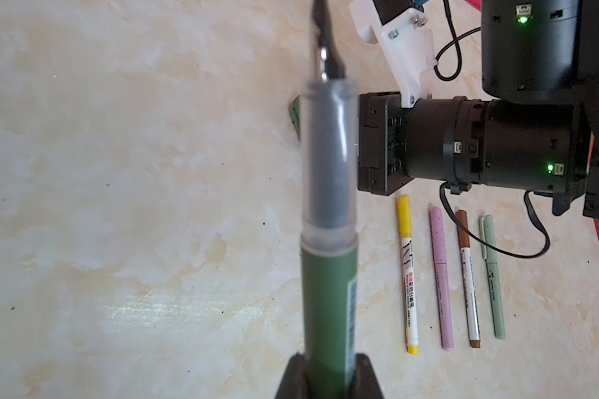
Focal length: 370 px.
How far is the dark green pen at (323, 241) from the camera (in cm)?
7.1
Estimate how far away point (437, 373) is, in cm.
36.3
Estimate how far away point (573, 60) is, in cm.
19.6
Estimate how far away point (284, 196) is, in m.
0.317
